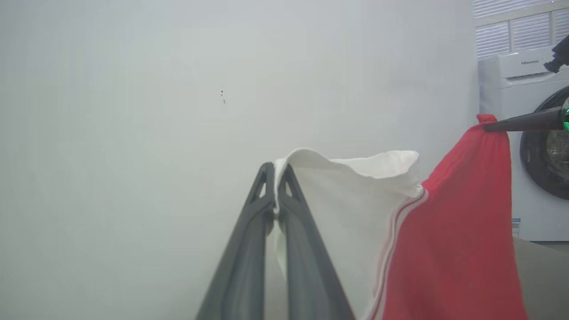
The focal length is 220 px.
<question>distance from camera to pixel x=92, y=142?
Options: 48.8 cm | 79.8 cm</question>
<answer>48.8 cm</answer>
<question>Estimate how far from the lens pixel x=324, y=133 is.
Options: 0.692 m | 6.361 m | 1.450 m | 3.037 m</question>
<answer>0.692 m</answer>
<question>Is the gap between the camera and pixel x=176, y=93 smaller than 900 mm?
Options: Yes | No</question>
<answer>Yes</answer>
